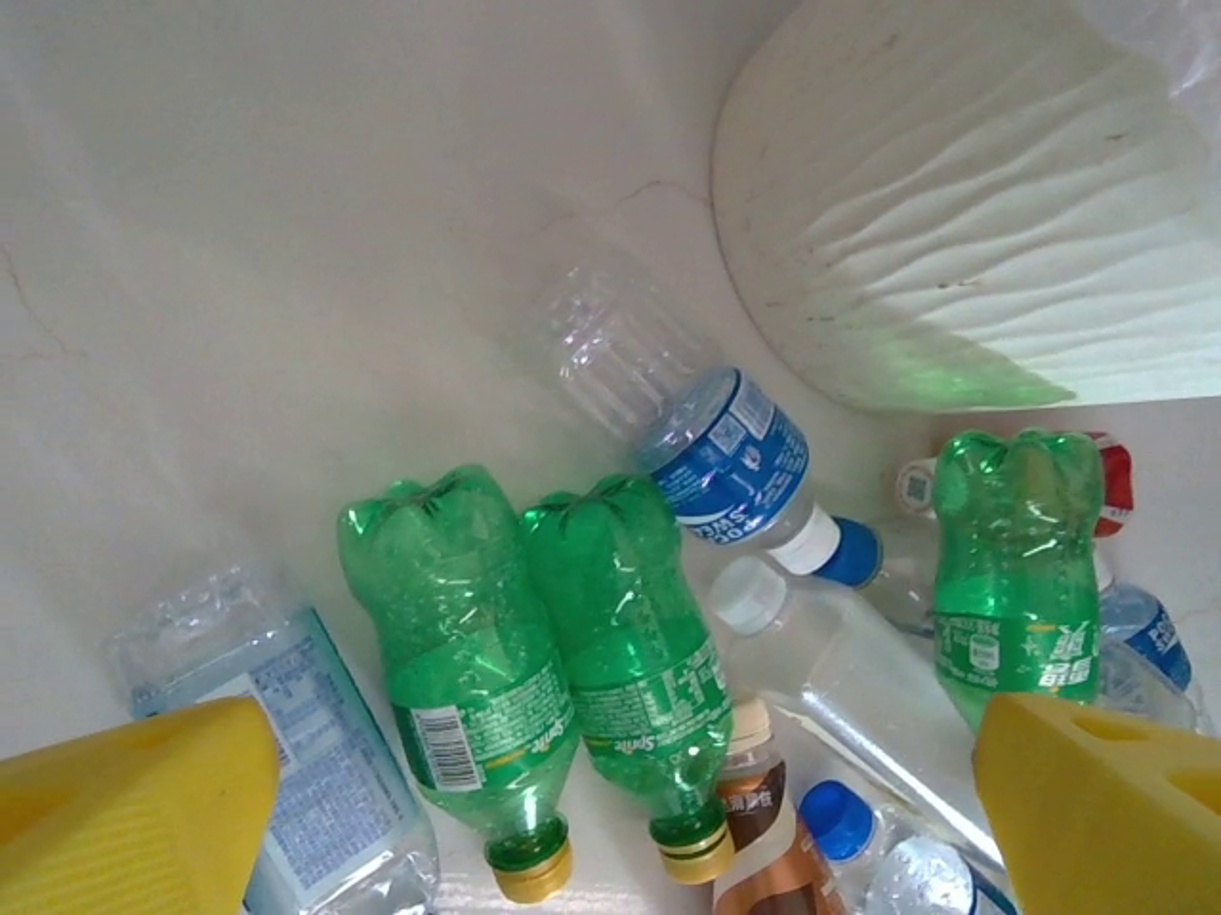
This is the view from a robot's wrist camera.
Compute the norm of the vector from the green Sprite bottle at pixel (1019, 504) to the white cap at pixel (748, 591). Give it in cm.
11.1
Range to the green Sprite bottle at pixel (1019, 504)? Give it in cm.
28.9
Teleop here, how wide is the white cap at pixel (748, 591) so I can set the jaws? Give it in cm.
3.1
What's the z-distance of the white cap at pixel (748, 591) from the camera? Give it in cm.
31.4
